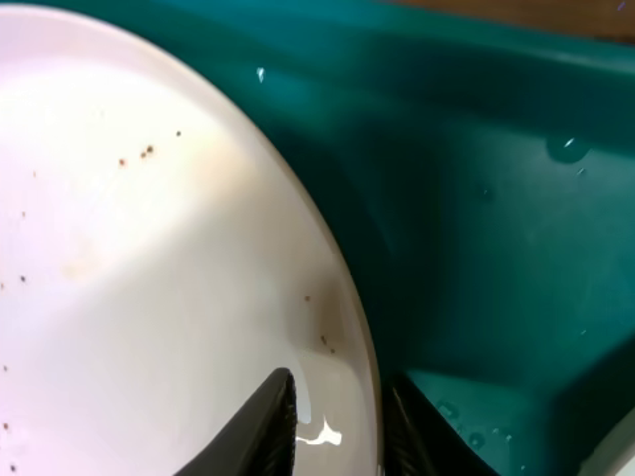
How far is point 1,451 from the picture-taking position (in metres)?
0.146

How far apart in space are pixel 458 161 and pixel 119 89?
88 mm

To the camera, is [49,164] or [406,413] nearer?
[406,413]

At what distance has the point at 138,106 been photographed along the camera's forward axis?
113 millimetres

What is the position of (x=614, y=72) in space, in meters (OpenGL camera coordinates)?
(0.059, 0.033, -0.081)

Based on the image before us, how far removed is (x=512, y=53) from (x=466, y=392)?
0.079 metres

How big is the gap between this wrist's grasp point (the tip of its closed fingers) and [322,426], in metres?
0.017

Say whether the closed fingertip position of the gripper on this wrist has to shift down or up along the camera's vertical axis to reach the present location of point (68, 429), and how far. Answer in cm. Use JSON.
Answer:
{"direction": "down", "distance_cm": 2.5}

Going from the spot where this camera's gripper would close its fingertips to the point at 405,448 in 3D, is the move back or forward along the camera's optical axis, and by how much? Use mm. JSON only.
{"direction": "back", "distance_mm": 27}

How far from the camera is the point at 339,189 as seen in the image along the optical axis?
0.108 meters

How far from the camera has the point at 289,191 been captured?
0.338ft

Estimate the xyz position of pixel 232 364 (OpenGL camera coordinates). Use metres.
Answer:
(-0.022, -0.034, -0.115)

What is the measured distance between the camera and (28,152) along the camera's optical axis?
5.00 inches

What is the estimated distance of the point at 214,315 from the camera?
0.377 ft

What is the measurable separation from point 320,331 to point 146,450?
0.069 m

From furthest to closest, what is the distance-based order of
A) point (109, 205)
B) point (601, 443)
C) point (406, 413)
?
point (109, 205) → point (601, 443) → point (406, 413)

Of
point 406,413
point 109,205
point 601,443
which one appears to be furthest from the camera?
point 109,205

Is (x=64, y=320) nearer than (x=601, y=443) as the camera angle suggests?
No

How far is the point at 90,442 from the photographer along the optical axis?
5.25 inches

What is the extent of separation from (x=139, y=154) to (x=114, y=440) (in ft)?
0.281

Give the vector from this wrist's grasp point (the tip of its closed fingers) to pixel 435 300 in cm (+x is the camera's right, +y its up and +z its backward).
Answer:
(2.5, 1.9, -1.0)

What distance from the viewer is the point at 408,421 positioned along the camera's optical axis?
69 millimetres

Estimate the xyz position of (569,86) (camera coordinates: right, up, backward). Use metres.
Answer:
(0.052, 0.031, -0.086)

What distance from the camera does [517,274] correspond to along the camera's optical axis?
9.8 cm

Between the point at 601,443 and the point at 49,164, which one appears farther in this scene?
the point at 49,164

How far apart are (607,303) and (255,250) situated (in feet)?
0.272

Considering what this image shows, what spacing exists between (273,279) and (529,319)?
6.2 centimetres
